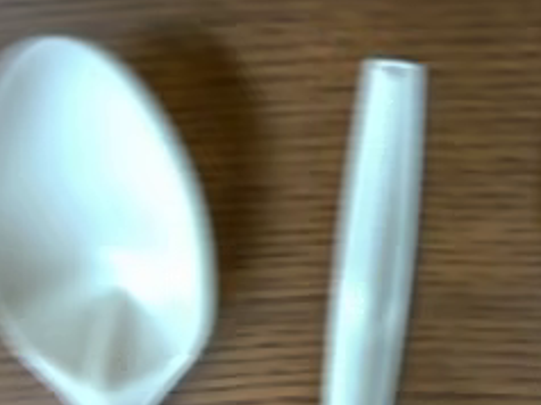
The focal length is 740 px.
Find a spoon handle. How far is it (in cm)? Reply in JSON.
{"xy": [371, 310], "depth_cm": 12.7}
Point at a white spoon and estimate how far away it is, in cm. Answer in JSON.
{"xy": [87, 253], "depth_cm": 11.5}
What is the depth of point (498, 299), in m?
0.128
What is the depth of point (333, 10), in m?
0.115
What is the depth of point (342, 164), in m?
0.121
